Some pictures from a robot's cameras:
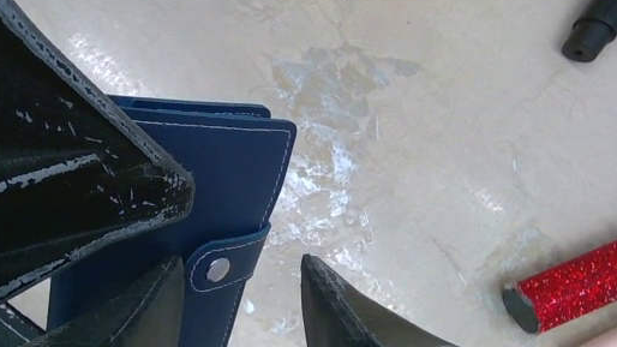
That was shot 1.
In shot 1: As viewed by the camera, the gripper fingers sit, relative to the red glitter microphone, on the left.
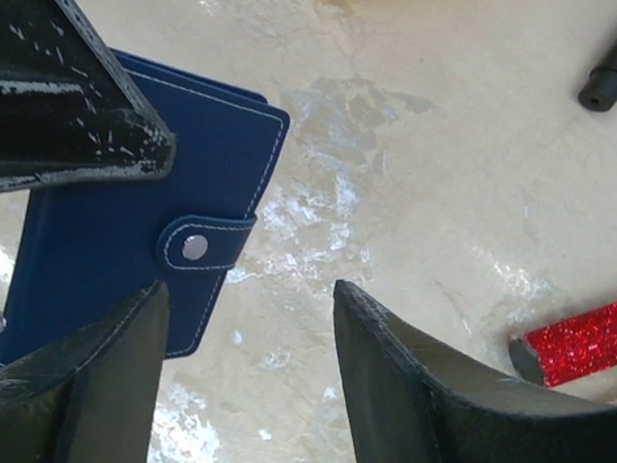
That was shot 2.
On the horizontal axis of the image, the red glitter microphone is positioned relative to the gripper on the right.
